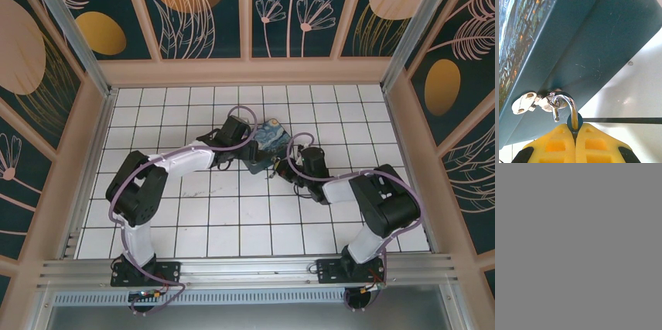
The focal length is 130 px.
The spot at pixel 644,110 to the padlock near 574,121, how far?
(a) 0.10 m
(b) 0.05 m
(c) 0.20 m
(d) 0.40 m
b
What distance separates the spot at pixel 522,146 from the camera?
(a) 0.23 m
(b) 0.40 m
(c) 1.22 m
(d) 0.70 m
a
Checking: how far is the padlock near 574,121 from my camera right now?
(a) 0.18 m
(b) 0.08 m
b
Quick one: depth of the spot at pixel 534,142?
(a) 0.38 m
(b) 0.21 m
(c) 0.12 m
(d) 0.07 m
d
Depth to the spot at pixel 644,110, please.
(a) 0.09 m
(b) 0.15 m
a
